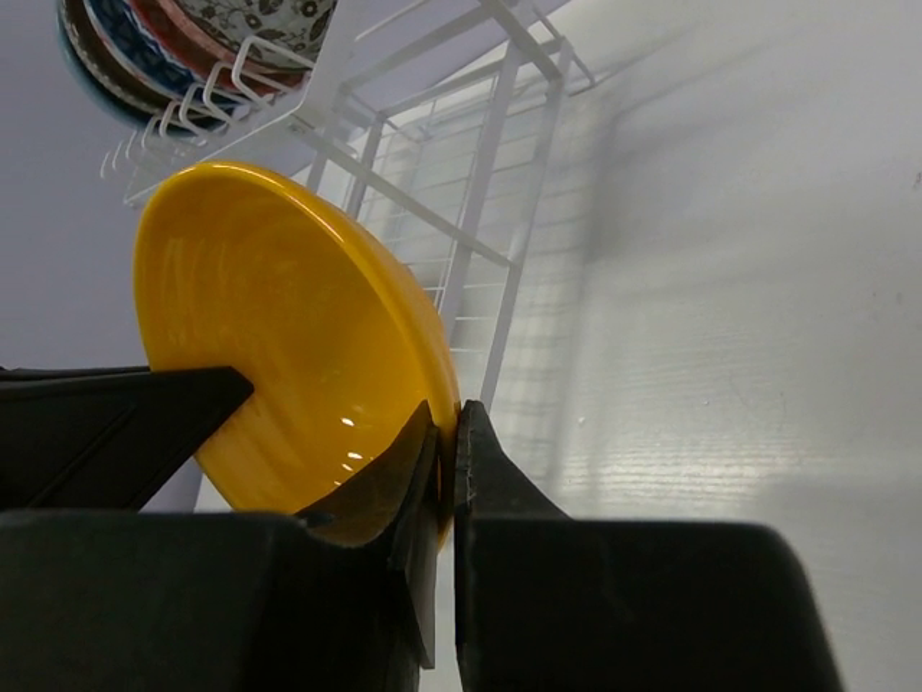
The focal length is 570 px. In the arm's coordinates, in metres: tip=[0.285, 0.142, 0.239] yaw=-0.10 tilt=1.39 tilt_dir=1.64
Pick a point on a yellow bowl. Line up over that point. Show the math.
Yellow bowl: pixel (257, 280)
Spot straight below the gripper: (766, 515)
Gap right in the image ≈ -0.060 m
Gap up in the image ≈ 0.050 m
Image right, in the arm's axes = (cos(yaw), sin(yaw)) = (cos(-0.10), sin(-0.10)) = (0.995, -0.100)
Image up, in the arm's axes = (-sin(yaw), cos(yaw)) = (0.100, 0.995)
Move = gap right × image right + gap up × image up = -0.060 × (0.995, -0.100) + 0.050 × (0.100, 0.995) = (-0.055, 0.056) m
Target = tip + move = (0.285, 0.142) + (-0.055, 0.056) = (0.230, 0.198) m
Distance to move = √((-0.055)² + 0.056²) = 0.078 m
Lined up to begin with (within 0.02 m)? 0.078 ≥ 0.02, so no
